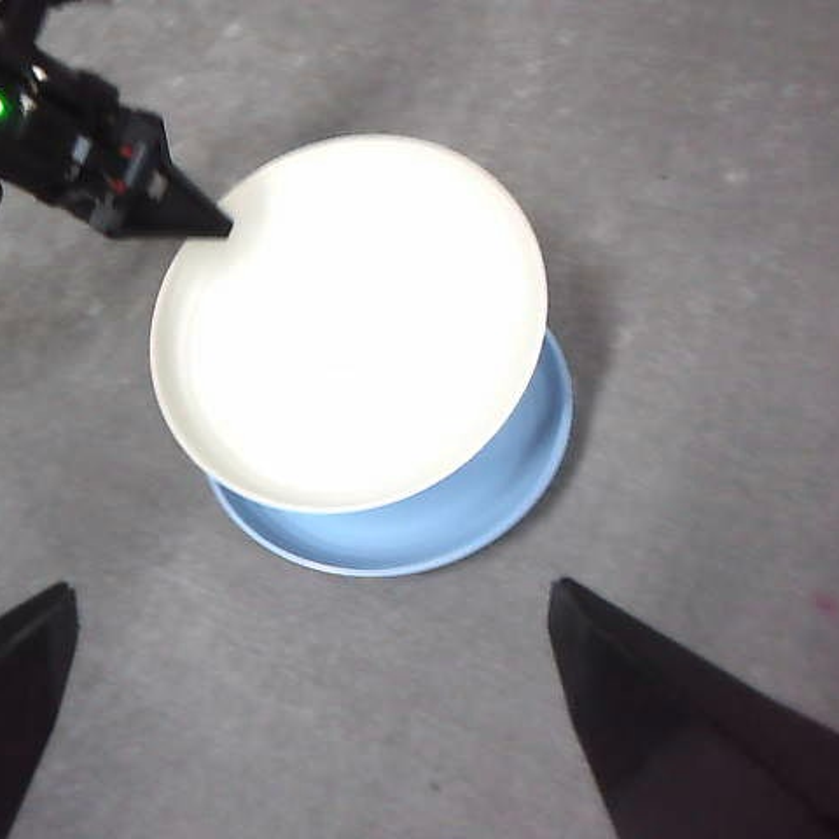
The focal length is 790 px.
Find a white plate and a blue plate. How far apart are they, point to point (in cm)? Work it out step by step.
White plate: pixel (350, 322), depth ~ 40.2 cm
Blue plate: pixel (509, 481), depth ~ 40.4 cm
Gap across the image ~ 11.5 cm
Depth gap = 40.4 - 40.2 = 0.2 cm
Straight-line distance = sqrt(gap across the image**2 + depth gap**2) = sqrt(11.5**2 + 0.2**2) = 11.5 cm
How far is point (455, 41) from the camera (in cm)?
59.7
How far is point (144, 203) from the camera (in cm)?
37.6
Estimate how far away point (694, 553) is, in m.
0.378
